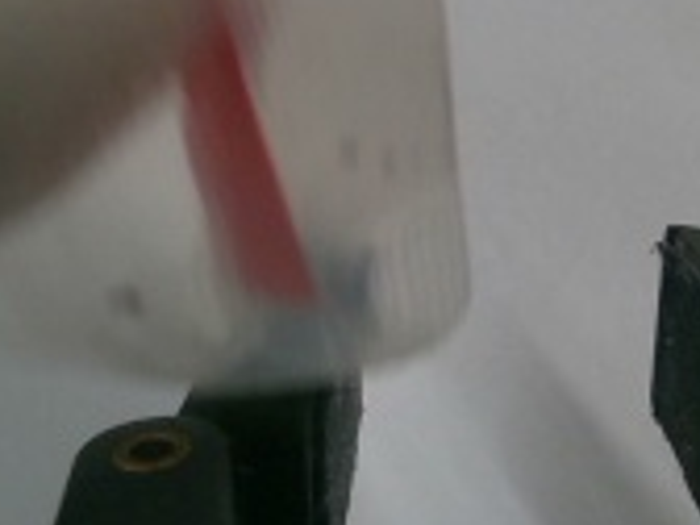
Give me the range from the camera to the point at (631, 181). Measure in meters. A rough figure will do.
about 0.15 meters

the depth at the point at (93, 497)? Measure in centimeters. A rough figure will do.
about 7 centimeters

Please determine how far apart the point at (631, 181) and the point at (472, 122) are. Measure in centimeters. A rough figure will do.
about 3 centimeters

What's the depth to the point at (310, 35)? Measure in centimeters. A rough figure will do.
about 19 centimeters

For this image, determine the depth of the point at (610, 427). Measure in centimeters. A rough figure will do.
about 13 centimeters

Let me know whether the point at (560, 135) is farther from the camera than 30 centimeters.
no

